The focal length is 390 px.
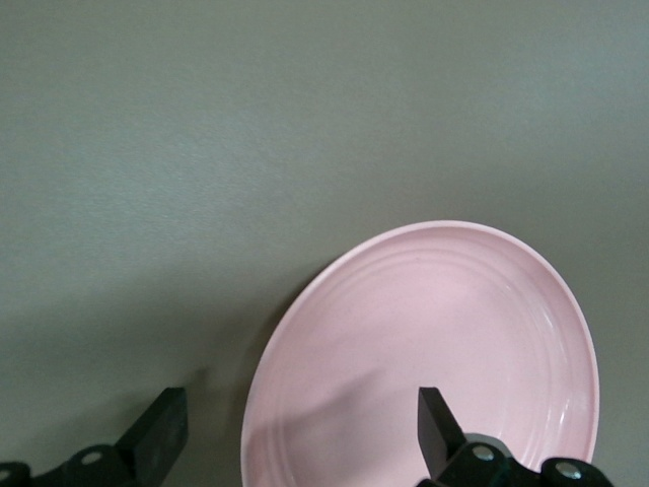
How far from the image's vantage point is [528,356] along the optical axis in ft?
0.757

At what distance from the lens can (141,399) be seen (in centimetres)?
17.3

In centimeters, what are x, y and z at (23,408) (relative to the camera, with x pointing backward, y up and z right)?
(-15.9, -6.6, -12.4)

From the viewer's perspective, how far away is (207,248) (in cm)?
18.3

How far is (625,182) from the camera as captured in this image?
0.872ft

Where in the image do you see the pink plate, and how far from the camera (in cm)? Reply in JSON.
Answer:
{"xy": [436, 335], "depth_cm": 21.7}

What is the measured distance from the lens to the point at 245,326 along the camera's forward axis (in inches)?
7.40

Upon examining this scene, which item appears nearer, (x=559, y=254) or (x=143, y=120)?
(x=143, y=120)

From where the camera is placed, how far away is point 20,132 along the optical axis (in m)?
0.161

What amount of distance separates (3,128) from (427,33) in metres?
0.211

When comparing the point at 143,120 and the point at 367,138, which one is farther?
the point at 367,138

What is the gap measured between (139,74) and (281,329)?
0.130 metres

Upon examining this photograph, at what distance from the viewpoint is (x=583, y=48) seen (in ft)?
0.840

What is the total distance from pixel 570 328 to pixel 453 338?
2.62 inches

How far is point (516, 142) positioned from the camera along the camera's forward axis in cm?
23.9

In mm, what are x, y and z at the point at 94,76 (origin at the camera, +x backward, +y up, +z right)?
(-169, 74, -101)

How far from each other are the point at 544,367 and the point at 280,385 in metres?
0.157

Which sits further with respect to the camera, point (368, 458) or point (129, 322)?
point (368, 458)
